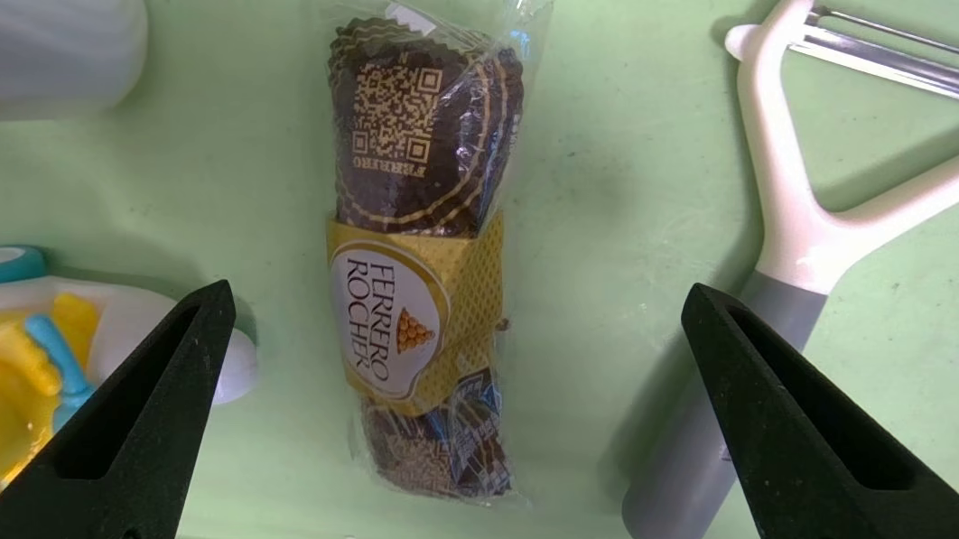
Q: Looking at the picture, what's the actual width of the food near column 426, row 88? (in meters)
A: Close to 0.040 meters.
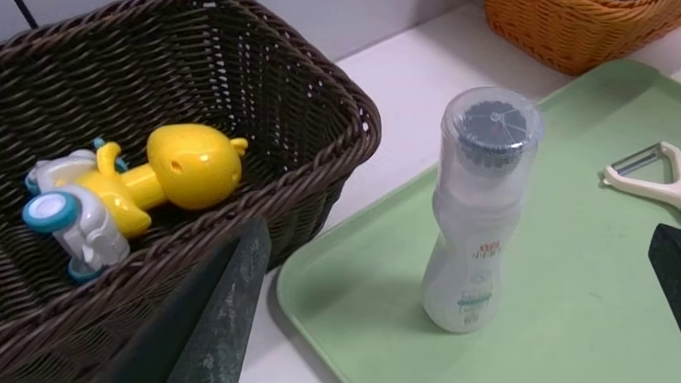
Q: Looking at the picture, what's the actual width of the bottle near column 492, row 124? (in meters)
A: Close to 0.039 meters.
